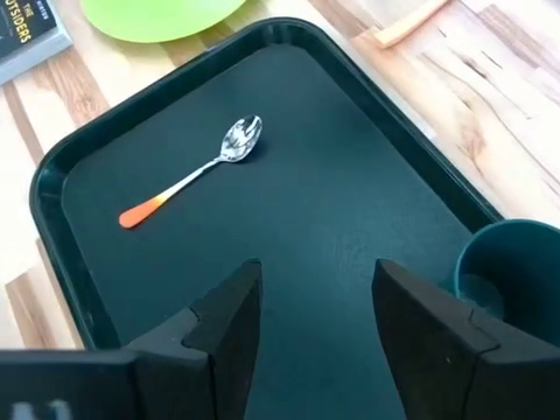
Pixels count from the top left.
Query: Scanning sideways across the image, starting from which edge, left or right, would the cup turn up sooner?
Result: Right
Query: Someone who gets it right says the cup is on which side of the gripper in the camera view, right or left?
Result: Right
